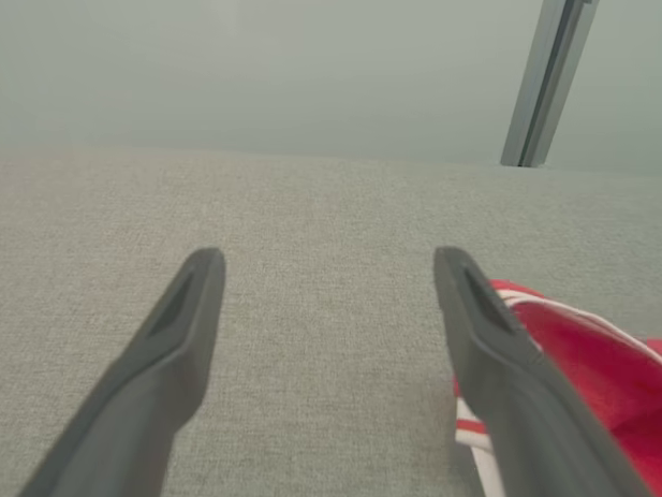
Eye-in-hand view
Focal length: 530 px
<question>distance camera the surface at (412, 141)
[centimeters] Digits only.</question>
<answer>70.4</answer>
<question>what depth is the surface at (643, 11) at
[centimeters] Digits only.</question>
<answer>61.5</answer>
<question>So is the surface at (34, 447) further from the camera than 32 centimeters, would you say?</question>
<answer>no</answer>
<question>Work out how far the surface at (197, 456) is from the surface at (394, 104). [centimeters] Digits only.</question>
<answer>55.5</answer>
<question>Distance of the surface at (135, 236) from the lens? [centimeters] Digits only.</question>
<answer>31.4</answer>
